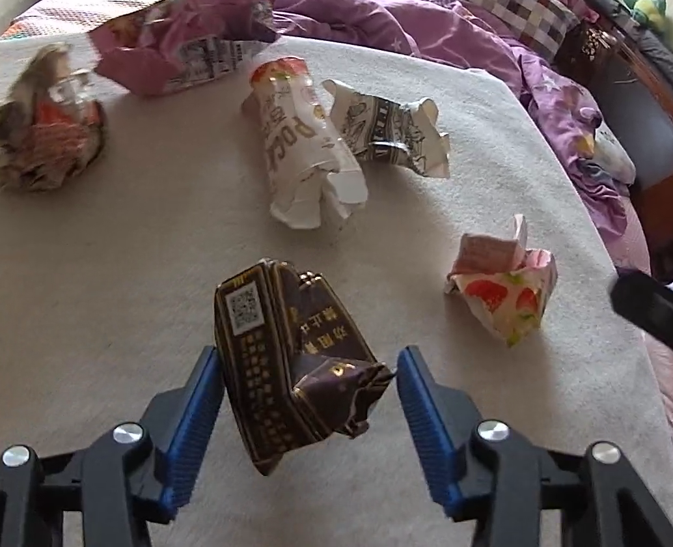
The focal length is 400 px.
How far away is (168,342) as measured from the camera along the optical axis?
0.500 ft

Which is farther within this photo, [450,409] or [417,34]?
[417,34]

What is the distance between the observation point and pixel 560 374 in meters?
0.207

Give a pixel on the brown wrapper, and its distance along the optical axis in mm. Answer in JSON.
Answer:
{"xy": [293, 361], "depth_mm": 109}

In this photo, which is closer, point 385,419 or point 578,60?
point 385,419

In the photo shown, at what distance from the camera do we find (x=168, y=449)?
0.074 m

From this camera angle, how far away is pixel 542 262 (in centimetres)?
19.5

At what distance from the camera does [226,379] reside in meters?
0.114

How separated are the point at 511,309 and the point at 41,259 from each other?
0.223 meters

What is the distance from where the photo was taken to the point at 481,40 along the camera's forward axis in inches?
35.80

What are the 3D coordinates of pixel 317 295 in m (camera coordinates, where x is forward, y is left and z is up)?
(0.128, 0.006, -0.007)

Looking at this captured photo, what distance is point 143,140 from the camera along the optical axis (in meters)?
0.196

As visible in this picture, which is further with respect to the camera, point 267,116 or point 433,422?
point 267,116

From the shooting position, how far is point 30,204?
0.156 meters

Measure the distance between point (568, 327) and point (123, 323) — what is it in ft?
0.830

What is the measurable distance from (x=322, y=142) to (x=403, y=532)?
17.4 centimetres

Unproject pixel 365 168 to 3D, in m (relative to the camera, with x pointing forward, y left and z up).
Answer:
(0.236, -0.018, 0.063)

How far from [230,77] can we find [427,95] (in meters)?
0.163
